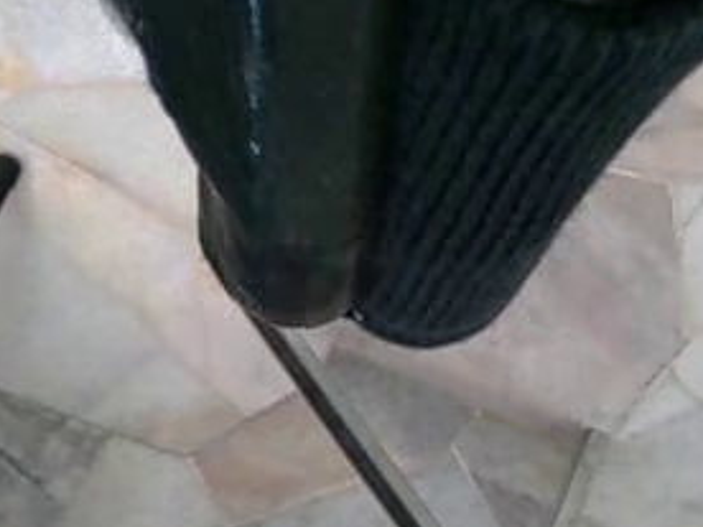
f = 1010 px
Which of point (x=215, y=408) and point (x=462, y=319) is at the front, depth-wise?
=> point (x=462, y=319)
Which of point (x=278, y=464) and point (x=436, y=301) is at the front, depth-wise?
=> point (x=436, y=301)
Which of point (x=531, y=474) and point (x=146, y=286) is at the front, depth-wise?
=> point (x=146, y=286)
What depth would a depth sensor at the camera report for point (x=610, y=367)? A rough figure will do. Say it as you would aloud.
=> ninety-six centimetres
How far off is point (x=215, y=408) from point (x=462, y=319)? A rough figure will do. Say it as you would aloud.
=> eighty-eight centimetres
